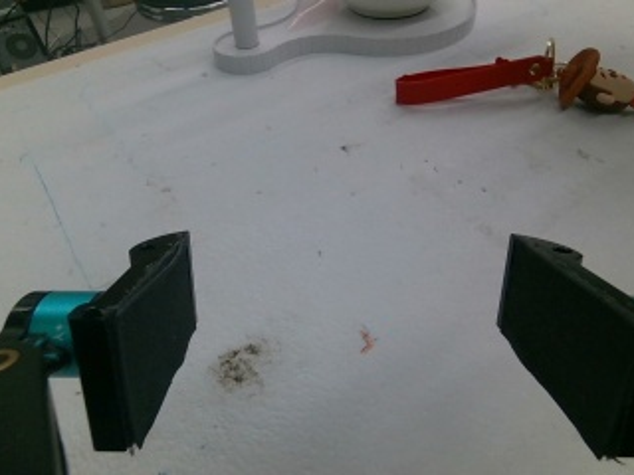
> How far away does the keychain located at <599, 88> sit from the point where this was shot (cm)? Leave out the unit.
29
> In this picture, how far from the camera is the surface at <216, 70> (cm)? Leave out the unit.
37
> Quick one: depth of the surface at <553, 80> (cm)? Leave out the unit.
31
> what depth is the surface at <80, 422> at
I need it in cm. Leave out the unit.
17
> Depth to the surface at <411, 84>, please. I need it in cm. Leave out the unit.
31
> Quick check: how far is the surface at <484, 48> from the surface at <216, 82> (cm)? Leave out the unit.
24
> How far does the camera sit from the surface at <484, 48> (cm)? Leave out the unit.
39
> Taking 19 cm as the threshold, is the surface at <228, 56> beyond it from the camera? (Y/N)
Y
